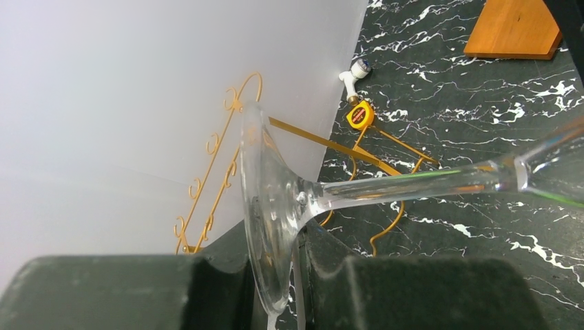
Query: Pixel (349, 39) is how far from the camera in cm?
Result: 74.6 centimetres
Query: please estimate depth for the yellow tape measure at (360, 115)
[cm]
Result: 65.7 centimetres
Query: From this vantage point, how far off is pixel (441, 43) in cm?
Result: 55.9 centimetres
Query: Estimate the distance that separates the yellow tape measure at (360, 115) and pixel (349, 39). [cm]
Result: 22.4 centimetres
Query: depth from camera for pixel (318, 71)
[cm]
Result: 70.9 centimetres
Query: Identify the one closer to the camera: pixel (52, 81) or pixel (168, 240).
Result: pixel (52, 81)
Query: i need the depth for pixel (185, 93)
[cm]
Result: 55.5 centimetres
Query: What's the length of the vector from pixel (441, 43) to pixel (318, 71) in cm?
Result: 26.5 centimetres
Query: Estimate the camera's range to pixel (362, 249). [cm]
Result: 59.6 centimetres
